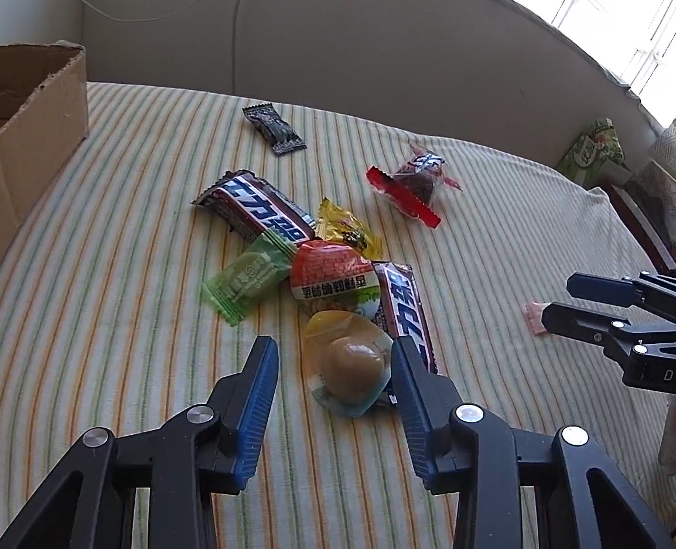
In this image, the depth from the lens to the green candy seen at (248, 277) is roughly 162 mm.
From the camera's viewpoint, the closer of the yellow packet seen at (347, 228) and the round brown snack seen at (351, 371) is the round brown snack.
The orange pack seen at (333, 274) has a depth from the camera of 160 mm.
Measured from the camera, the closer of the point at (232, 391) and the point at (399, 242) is the point at (232, 391).
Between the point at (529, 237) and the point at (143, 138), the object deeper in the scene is the point at (529, 237).
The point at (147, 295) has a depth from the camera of 148 mm.
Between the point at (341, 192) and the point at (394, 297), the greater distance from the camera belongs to the point at (341, 192).
